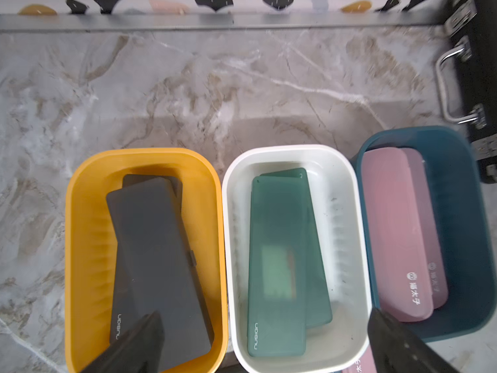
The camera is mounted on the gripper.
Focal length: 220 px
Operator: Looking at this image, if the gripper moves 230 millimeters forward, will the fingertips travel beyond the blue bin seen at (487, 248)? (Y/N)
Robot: Y
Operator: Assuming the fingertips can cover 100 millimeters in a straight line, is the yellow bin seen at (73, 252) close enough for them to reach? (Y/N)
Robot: N
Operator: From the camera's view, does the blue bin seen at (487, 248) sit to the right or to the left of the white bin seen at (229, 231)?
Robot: right
